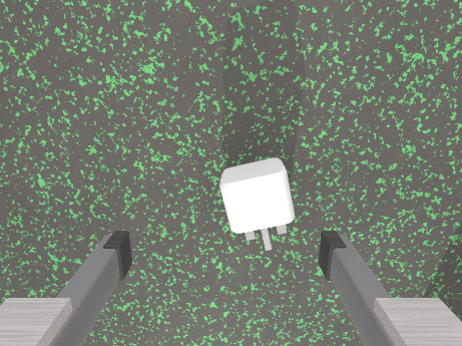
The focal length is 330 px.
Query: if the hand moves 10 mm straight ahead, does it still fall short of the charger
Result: yep
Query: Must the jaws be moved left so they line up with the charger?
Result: nope
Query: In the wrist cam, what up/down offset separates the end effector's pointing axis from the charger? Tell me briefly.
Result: 15 mm up relative to the gripper axis.
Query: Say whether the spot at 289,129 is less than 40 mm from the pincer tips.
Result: nope
